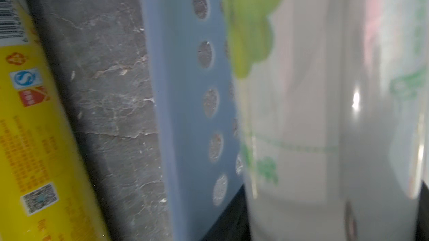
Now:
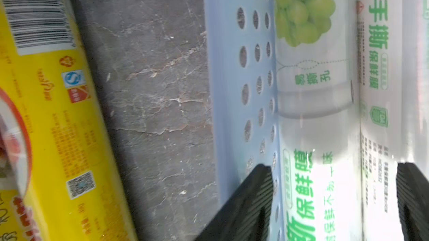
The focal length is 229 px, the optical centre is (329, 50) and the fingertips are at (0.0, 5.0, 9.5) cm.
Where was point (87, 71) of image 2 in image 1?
[45, 69]
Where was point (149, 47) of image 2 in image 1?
[117, 41]
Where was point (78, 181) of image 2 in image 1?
[36, 195]
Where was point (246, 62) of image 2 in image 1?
[211, 61]
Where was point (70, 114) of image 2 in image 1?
[23, 119]
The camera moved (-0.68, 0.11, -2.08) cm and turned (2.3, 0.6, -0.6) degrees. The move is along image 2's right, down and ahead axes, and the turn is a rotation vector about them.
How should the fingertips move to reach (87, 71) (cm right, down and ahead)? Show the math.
Same point in image 1: (45, 69)
Lens distortion: small
Without the rotation = (45, 69) rotated by (-2.3, -0.6, 0.6) degrees = (37, 76)
Shift in x = 37 − 87 = -50 px
Pixels from centre = 37 − 329 = -292 px
Depth = (focal length × move right − pixels from centre × move ahead) / shift = (229 × (-0.68) − (-292) × (-2.08)) / (-50) = (-155.72 − 607.36) / (-50) = -763.08 / (-50) = 15.3 cm
Right of the camera = (x − centre x) × depth / focal length = (87 − 329) × 15.3 / 229 = -16.2 cm
Down from the camera = (y − centre y) × depth / focal length = (71 − 50) × 15.3 / 229 = 1.4 cm
From the fingertips = (right, down, depth) − fingertips = (-16.2, 1.4, 15.3) − (0.0, 5.0, 9.5) = (-16.2, -3.6, 5.8) cm
Is that point where the fingertips would close? no
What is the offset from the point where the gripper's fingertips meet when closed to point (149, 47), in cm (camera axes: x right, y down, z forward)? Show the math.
Same point in image 1: (117, 41)
Lens distortion: small
Without the rotation = (117, 41) rotated by (-2.3, -0.6, 0.6) degrees = (113, 48)
Shift in x = 113 − 149 = -36 px
Pixels from centre = 113 − 329 = -216 px
Depth = (focal length × move right − pixels from centre × move ahead) / shift = (229 × (-0.68) − (-216) × (-2.08)) / (-36) = (-155.72 − 449.28) / (-36) = -605 / (-36) = 16.8 cm
Right of the camera = (x − centre x) × depth / focal length = (149 − 329) × 16.8 / 229 = -13.2 cm
Down from the camera = (y − centre y) × depth / focal length = (47 − 50) × 16.8 / 229 = -0.2 cm
From the fingertips = (right, down, depth) − fingertips = (-13.2, -0.2, 16.8) − (0.0, 5.0, 9.5) = (-13.2, -5.2, 7.3) cm
Is that point where the fingertips would close? no
